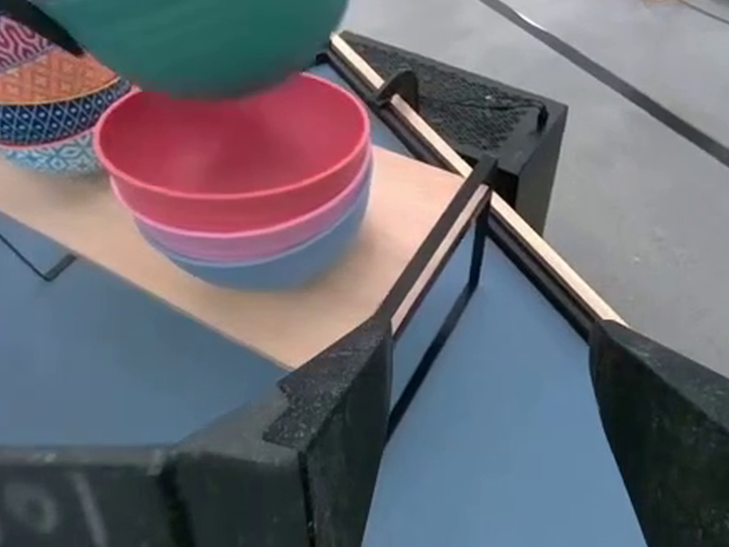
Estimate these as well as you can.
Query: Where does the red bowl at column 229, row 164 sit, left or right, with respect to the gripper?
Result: From what I can see, left.
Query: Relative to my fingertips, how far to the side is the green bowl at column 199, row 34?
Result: Close to 4.3 inches left.
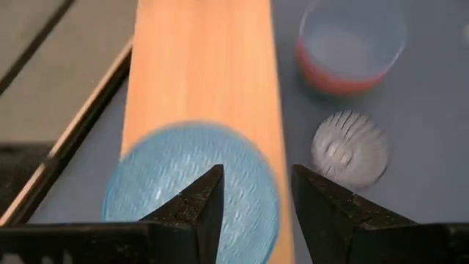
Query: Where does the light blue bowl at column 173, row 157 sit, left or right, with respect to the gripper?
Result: From what I can see, left.
